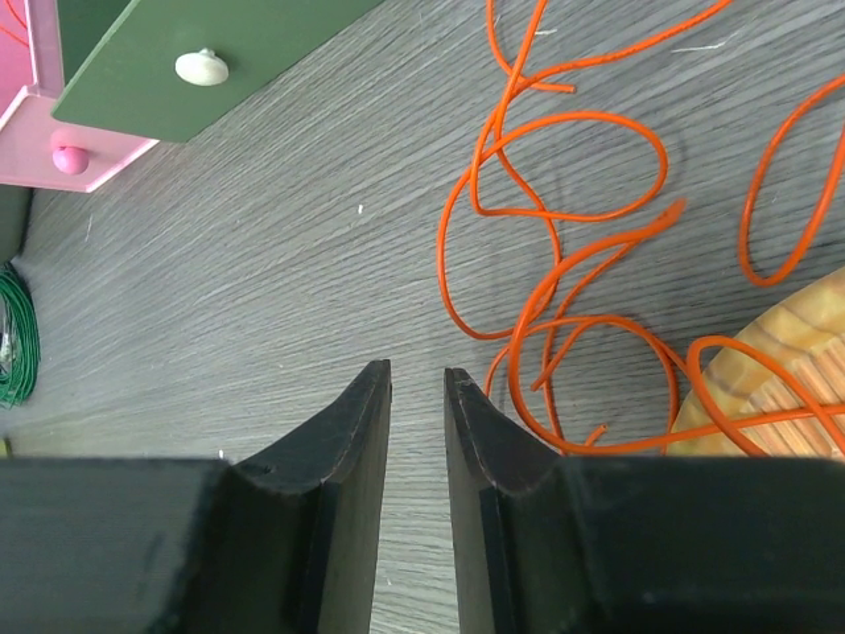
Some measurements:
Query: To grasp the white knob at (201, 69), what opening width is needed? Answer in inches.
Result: Around 0.8 in across.
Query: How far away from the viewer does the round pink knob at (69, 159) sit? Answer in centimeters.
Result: Depth: 32.0 cm.
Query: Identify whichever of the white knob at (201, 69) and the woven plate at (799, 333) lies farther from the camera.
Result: The white knob, it's more distant.
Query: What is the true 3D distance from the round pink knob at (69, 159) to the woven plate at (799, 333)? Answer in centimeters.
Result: That's roughly 38.2 cm.
